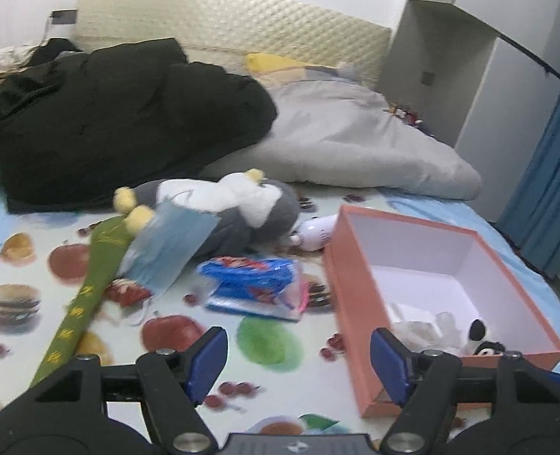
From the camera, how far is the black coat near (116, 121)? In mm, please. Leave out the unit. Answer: 646
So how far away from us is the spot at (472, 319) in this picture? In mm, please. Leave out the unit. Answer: 605
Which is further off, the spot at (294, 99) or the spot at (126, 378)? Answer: spot at (294, 99)
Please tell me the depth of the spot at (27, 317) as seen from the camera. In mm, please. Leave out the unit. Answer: 397
